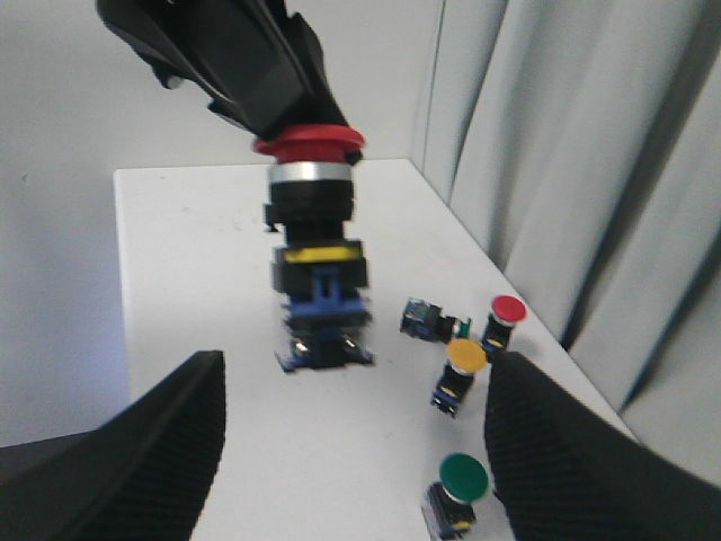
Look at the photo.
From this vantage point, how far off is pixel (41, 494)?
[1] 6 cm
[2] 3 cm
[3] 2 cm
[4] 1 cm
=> 1
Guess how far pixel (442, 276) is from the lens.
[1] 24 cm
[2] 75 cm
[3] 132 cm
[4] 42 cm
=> 2
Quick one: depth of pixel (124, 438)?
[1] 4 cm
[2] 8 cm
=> 2
